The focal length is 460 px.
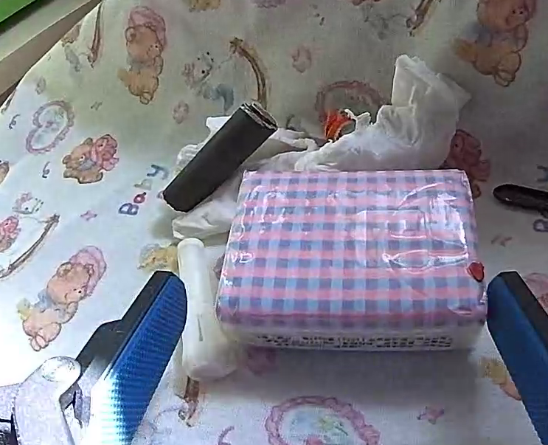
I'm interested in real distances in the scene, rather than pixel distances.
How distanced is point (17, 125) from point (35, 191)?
0.054 m

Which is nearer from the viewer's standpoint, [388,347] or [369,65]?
[388,347]

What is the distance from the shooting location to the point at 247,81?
19.8 centimetres

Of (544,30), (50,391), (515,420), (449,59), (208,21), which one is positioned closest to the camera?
(50,391)

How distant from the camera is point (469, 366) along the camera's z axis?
0.123 meters

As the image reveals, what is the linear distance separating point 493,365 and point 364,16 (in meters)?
0.141

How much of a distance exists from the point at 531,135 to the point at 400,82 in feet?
0.196

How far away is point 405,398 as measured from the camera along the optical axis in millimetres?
121

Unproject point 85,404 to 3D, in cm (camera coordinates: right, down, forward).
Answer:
(-3.6, 3.5, 7.6)

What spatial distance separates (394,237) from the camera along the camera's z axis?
12.3 centimetres

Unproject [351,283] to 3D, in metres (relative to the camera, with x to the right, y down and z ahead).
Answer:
(0.020, 0.016, 0.117)

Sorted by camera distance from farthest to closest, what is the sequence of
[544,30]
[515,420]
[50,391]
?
[544,30] → [515,420] → [50,391]

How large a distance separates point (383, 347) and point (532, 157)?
0.329 feet

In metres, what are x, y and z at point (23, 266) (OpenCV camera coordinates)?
(-0.109, 0.023, 0.176)

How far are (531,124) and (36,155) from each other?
24.3 centimetres

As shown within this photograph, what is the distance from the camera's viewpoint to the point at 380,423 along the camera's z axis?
0.387 ft

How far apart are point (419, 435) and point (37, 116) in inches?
9.70

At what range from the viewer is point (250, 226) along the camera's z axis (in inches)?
5.27

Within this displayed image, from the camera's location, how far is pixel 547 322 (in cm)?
8.7

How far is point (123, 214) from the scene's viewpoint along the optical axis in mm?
190

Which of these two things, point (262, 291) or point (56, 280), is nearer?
point (262, 291)

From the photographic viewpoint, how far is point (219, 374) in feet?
0.438
